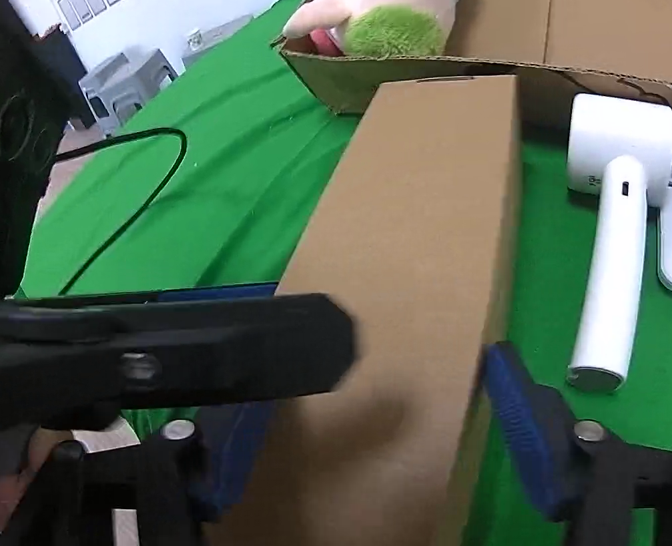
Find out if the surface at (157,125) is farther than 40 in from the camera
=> Nope.
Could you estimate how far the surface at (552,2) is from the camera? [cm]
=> 24.9 cm.
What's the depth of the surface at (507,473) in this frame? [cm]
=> 14.6 cm.
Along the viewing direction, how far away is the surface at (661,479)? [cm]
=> 6.1 cm.
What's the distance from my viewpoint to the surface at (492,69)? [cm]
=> 20.0 cm.
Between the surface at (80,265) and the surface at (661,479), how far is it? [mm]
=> 443 mm.
